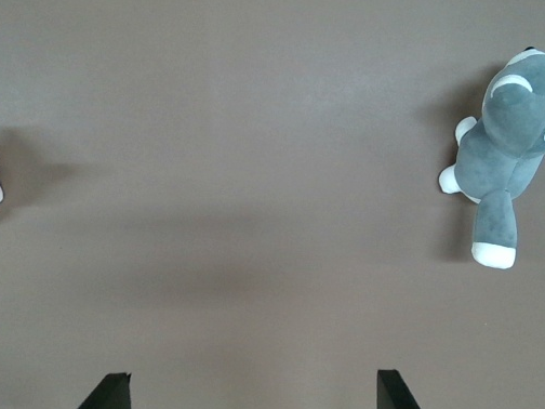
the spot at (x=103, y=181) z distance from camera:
64.5 cm.
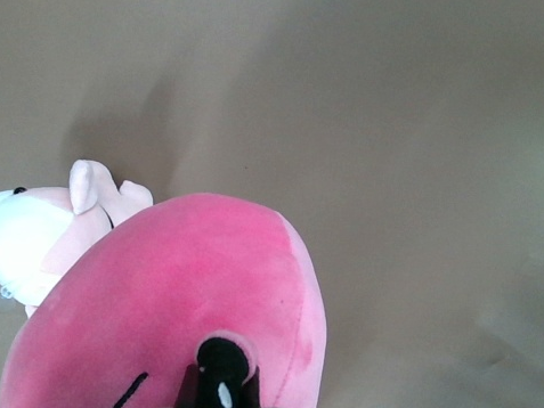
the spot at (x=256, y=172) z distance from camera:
51.5 cm.
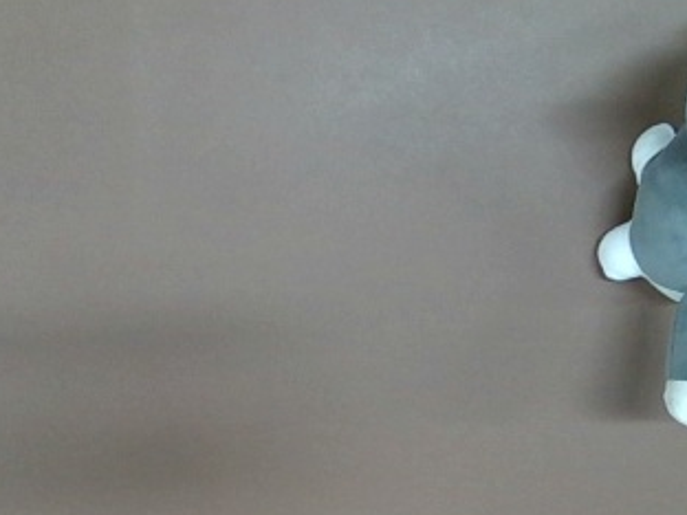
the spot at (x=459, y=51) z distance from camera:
62.6 cm.
